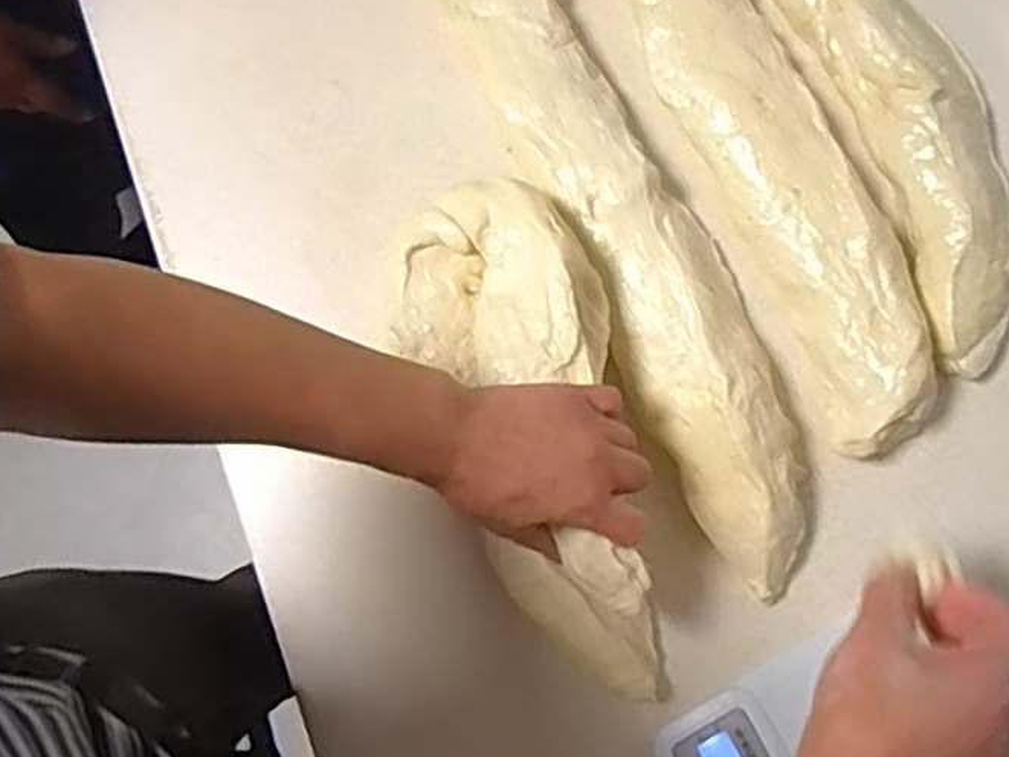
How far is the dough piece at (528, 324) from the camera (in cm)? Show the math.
Edges: (525, 182), (600, 677)
True size ~ 30.6 cm
Apparent size = sqrt((600 - 525)**2 + (677 - 182)**2) = 501 px
Focal length ~ 880 px
Depth = focal length * true size / apparent size = 880 * 30.6 / 501 = 53.7 cm
